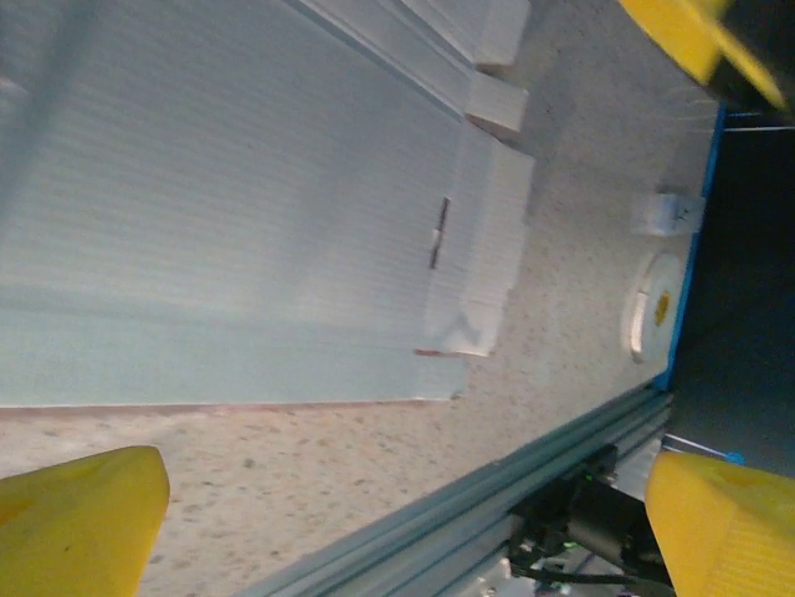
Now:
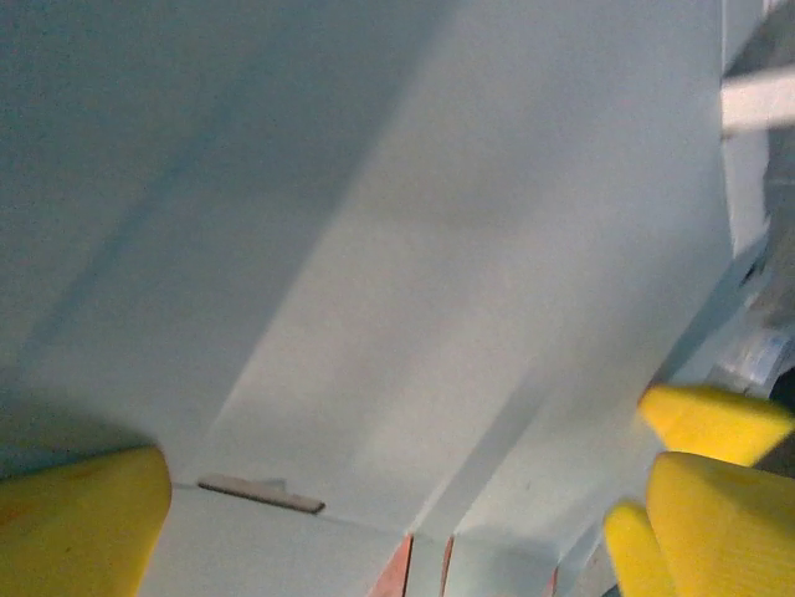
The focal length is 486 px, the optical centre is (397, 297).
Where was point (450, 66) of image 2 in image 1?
out of view
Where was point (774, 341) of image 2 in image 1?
[666, 202]
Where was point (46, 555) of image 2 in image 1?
on the gripper
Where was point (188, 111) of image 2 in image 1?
out of view
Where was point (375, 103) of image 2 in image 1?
out of view
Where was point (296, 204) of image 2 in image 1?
out of view
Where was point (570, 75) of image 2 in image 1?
out of view
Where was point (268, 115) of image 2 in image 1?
out of view
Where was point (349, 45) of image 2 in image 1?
out of view
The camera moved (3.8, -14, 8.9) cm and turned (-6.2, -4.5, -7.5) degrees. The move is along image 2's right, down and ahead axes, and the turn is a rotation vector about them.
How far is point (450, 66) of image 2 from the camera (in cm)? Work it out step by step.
Same point in image 1: out of view, so can't triangulate
Depth ~ 10.2 cm
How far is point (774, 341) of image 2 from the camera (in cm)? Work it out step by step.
Same point in image 1: (666, 202)
Lens distortion: small
With the camera's turn undone = (666, 202) rotated by (6.2, 4.5, 7.5) degrees = (740, 182)
Parallax in y = 182 - 341 = -159 px
Pixels from centre = 182 - 297 = -115 px
Depth = (focal length * move down - pixels from centre * move ahead) / parallax = (486 * (-14) - (-115) * 8.9) / (-159) = (-6804 - (-1023.5)) / (-159) = -5780.5 / (-159) = 36.4 cm
